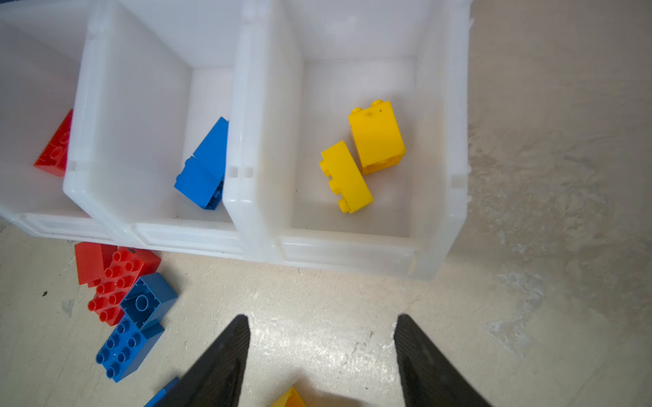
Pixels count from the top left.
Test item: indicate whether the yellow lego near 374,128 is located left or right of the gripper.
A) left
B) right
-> B
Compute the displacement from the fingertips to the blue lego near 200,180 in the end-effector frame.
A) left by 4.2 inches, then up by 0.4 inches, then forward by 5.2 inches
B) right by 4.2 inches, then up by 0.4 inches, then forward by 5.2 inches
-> A
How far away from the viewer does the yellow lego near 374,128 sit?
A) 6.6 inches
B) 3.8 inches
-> A
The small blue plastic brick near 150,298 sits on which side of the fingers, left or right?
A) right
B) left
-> B
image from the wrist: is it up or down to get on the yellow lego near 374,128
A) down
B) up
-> B
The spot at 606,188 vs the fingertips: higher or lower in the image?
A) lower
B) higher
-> B
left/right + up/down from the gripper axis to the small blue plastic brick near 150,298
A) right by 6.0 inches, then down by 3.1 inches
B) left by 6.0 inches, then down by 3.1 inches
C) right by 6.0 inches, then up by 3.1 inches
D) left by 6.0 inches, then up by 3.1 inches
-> B
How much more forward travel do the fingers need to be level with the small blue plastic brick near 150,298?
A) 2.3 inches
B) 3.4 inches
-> B
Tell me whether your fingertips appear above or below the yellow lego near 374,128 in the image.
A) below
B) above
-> A
